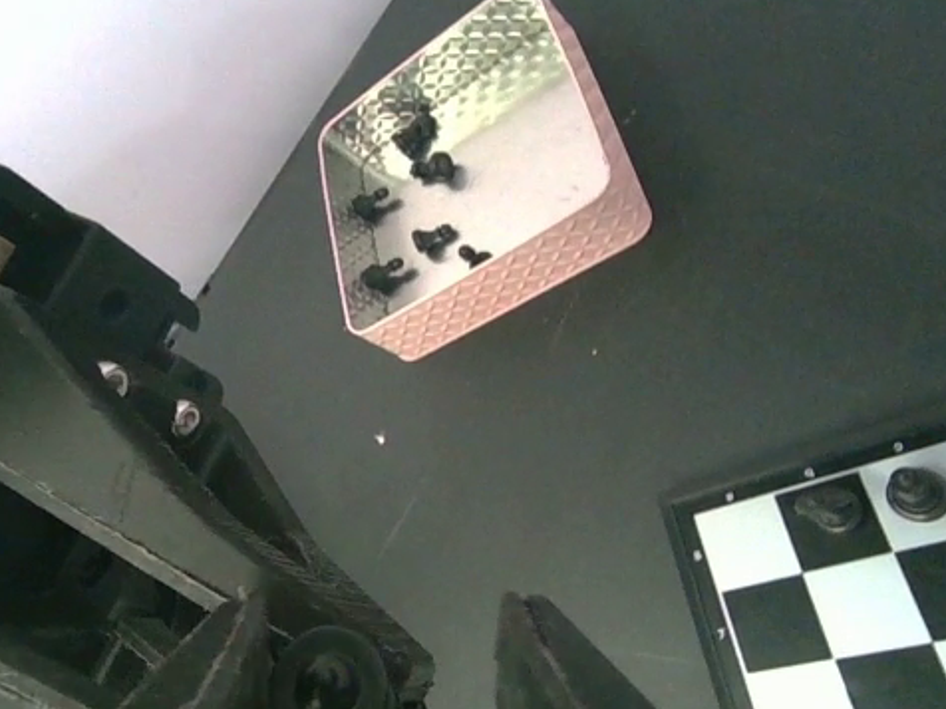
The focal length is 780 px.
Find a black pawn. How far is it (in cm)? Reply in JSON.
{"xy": [919, 493], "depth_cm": 27.2}
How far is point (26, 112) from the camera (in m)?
0.590
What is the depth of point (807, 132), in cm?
36.2
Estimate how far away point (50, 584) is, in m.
0.142
